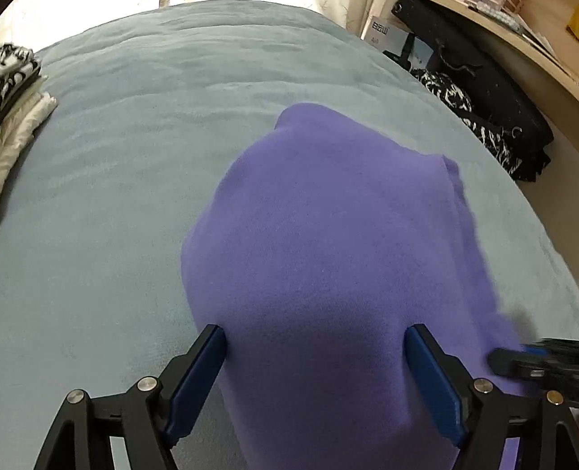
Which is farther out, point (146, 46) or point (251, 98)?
Point (146, 46).

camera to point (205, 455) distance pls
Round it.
Around 13 centimeters.

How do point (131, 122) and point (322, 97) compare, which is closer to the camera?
Point (131, 122).

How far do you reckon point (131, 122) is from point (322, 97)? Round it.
Around 28 centimeters.

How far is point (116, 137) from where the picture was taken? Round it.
Around 28 centimeters.

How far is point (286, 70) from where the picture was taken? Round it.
Around 43 centimeters.

